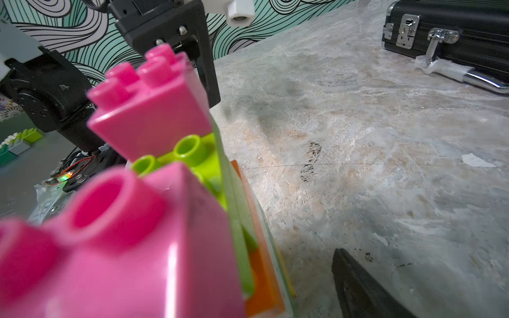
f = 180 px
If this photo were flipped top-to-bottom, on which side would the black briefcase at [454, 35] appear, right or left?
[A] left
[B] right
[B]
Which side of the black briefcase at [454, 35], right or left as the camera sees it, would you poke so that it slides farther from the pink bricks at [154, 116]?
[A] left
[B] right
[A]
In image coordinates where y increases downward, which object has the smaller y value: the black briefcase at [454, 35] or the pink bricks at [154, 116]?
[A] the pink bricks
[B] the black briefcase
[B]
If the gripper traveled in a straight line from the camera to each object, which trip would be shorter, the black briefcase at [454, 35] or the pink bricks at [154, 116]?
[A] the black briefcase
[B] the pink bricks
[B]
